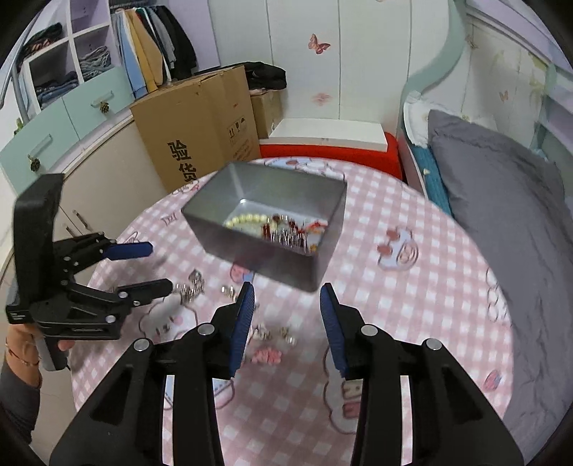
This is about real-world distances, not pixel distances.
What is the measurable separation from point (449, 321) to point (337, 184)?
0.181m

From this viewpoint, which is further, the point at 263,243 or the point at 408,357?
the point at 263,243

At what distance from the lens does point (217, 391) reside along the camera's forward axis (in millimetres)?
149

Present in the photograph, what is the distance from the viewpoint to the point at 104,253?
0.175 metres

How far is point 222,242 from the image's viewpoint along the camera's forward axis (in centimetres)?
20.6

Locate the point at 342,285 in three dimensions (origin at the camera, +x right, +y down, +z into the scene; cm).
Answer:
(5.5, 5.1, 20.7)

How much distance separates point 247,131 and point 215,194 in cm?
79.8

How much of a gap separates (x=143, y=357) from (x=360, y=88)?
1410 millimetres

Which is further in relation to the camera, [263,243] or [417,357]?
[263,243]

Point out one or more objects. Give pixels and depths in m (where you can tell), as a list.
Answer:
- grey quilt [509,201]
- tall brown cardboard box [201,125]: 0.706 m
- grey rectangular metal tin [322,229]

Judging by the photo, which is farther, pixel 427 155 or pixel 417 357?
pixel 427 155

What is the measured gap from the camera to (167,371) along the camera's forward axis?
62 millimetres

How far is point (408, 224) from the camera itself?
24.5 centimetres

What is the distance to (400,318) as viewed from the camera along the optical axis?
176 mm

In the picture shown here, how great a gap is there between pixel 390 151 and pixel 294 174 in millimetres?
1034

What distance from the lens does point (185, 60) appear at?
90.0 centimetres

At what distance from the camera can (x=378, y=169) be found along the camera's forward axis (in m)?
1.046

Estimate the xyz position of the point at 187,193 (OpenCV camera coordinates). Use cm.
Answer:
(-16.0, -6.6, 33.3)
